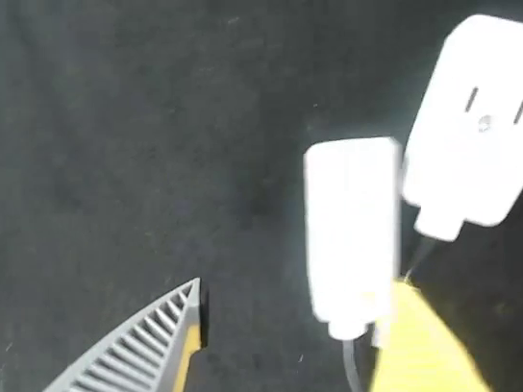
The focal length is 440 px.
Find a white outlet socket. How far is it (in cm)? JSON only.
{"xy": [474, 146], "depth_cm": 11.6}
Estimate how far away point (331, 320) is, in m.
0.13
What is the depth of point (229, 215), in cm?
15.5
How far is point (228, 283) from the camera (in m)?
0.16
